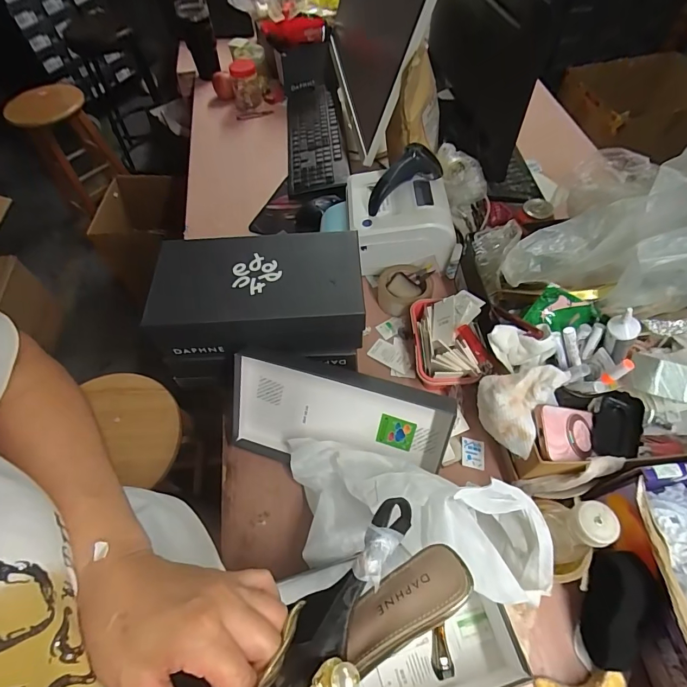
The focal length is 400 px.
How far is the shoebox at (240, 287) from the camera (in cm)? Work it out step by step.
Opposite edges: (145, 305), (363, 294)
Physical size ≈ 33.2 cm
Size in pixels = √((363 − 145)² + (305 − 294)²) = 218 px
Distance from the camera = focal length × physical size / size in pixels = 400 × 33.2 / 218 = 60.9 cm
